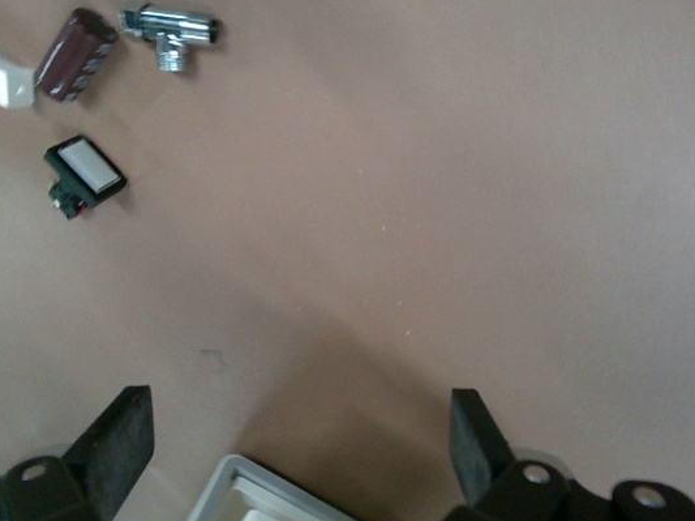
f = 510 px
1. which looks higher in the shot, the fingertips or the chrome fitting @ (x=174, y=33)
the chrome fitting @ (x=174, y=33)
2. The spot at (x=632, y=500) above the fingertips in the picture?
no
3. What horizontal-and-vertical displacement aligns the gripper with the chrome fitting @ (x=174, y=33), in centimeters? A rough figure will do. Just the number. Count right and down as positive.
-9, -17
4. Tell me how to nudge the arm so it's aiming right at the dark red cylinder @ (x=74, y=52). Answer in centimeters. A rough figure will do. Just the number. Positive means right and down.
-16, -16
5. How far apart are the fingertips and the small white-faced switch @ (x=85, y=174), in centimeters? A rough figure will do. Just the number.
28
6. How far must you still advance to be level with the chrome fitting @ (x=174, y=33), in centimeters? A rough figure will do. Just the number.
16
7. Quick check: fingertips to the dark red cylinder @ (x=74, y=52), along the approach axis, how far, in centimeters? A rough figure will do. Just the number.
18
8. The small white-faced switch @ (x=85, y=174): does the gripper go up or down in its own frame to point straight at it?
up
